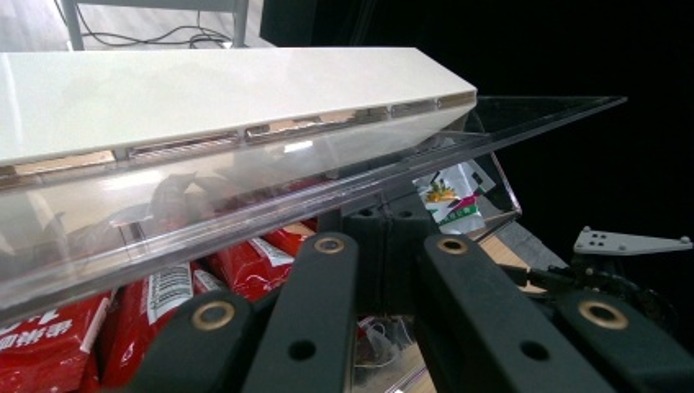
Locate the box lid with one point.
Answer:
[246,189]

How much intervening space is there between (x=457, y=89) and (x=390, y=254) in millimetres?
187

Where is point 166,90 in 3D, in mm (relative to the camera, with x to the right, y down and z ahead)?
(-76, -44, 148)

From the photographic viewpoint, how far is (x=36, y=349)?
3.08 inches

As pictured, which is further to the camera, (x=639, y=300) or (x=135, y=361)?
(x=639, y=300)

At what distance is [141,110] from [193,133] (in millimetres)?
23

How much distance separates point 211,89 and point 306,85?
49mm

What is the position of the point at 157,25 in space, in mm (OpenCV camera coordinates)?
(-1082, -980, 2015)

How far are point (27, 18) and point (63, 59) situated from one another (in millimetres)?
2237

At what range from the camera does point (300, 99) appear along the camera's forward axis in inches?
6.85

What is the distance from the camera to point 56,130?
11.7 cm

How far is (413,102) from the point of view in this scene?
214 mm

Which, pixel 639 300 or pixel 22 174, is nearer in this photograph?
pixel 22 174

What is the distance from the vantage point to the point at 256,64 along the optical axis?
18.5 centimetres

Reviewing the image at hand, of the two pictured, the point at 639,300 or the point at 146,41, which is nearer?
the point at 639,300

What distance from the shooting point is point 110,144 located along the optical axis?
111 mm

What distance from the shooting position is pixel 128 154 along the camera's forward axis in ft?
0.39

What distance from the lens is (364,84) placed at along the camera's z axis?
0.674 ft
